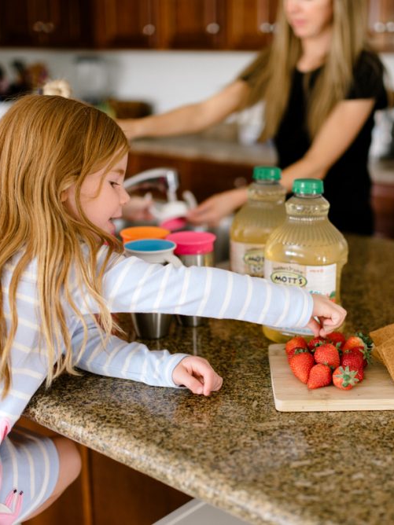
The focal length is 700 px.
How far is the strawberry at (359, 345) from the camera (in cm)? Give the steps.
Endpoints: (345, 340), (372, 351)
Actual size ≈ 4.3 cm
Apparent size = √((372 - 345)² + (351 - 340)²) = 29 px
Depth = focal length × actual size / apparent size = 700 × 4.3 / 29 = 103.8 cm
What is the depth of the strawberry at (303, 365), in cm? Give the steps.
Endpoints: (304, 350), (304, 384)
Actual size ≈ 4.8 cm
Apparent size = 384 - 350 = 34 px
Depth = focal length × actual size / apparent size = 700 × 4.8 / 34 = 98.8 cm
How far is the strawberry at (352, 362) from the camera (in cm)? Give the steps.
Endpoints: (357, 348), (357, 374)
Actual size ≈ 3.7 cm
Apparent size = 374 - 348 = 26 px
Depth = focal length × actual size / apparent size = 700 × 3.7 / 26 = 99.6 cm
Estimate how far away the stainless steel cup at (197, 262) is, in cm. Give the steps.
Endpoints: (196, 254), (197, 327)
Actual size ≈ 13.2 cm
Apparent size = √((197 - 196)² + (327 - 254)²) = 73 px
Depth = focal length × actual size / apparent size = 700 × 13.2 / 73 = 126.6 cm
